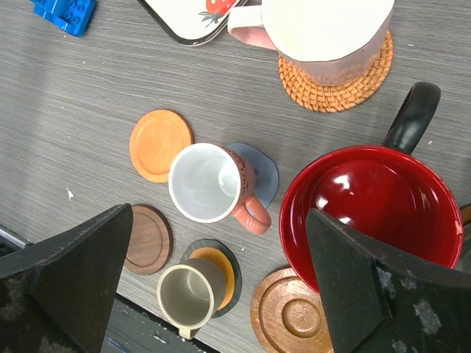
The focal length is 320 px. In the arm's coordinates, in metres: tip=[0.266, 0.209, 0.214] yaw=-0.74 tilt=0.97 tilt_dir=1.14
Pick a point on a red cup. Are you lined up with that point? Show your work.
Red cup: pixel (366, 184)
Spot straight below the gripper: (297, 197)
Gap right in the picture ≈ 0.066 m
Gap up in the picture ≈ 0.015 m
Picture right, in the arm's axes = (cos(yaw), sin(yaw)) = (cos(-0.74), sin(-0.74)) = (0.738, -0.674)
Picture up, in the arm's axes = (-sin(yaw), cos(yaw)) = (0.674, 0.738)
Move = gap right * picture right + gap up * picture up = 0.066 * (0.738, -0.674) + 0.015 * (0.674, 0.738) = (0.059, -0.033) m
Goal = tip + move = (0.266, 0.209) + (0.059, -0.033) = (0.325, 0.176) m
Distance to move = sqrt(0.059^2 + (-0.033)^2) = 0.068 m
Lined up (within 0.02 m)? 0.068 >= 0.02, so no
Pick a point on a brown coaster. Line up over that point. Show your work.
Brown coaster: pixel (319, 98)
Spot straight below the gripper: (297, 197)
Gap right in the picture ≈ 0.024 m
Gap up in the picture ≈ 0.099 m
Picture right, in the arm's axes = (cos(yaw), sin(yaw)) = (cos(-0.74), sin(-0.74)) = (0.738, -0.674)
Picture up, in the arm's axes = (-sin(yaw), cos(yaw)) = (0.674, 0.738)
Move = gap right * picture right + gap up * picture up = 0.024 * (0.738, -0.674) + 0.099 * (0.674, 0.738) = (0.084, 0.057) m
Goal = tip + move = (0.266, 0.209) + (0.084, 0.057) = (0.350, 0.266) m
Distance to move = sqrt(0.084^2 + 0.057^2) = 0.102 m
Lined up to begin with (within 0.02 m)? 0.102 >= 0.02, so no
